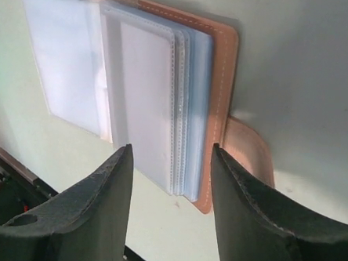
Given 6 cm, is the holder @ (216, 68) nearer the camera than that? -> nope
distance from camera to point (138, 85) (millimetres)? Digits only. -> 172
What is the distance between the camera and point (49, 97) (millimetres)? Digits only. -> 249
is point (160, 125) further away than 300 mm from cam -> nope
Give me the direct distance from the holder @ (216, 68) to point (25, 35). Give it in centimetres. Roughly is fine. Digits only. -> 21
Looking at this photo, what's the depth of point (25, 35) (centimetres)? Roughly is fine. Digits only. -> 28
